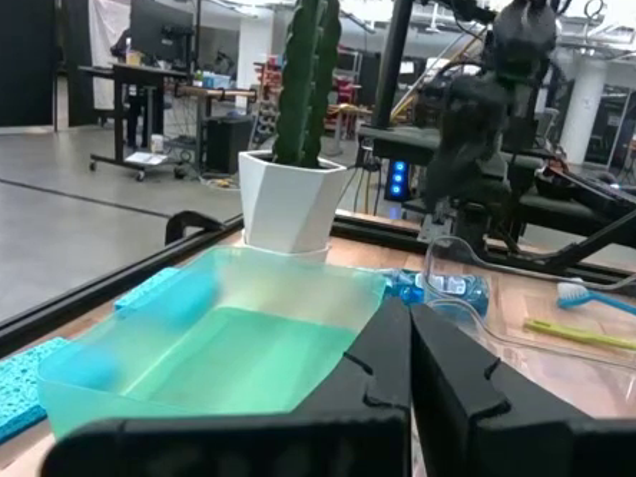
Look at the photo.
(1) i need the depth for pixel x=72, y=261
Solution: 2464 millimeters or so.
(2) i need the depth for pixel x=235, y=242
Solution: 694 millimeters or so.
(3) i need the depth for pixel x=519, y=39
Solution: 466 millimeters or so.
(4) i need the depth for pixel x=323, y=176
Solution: 575 millimeters or so.
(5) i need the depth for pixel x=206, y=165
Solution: 4198 millimeters or so.
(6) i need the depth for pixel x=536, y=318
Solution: 563 millimeters or so.
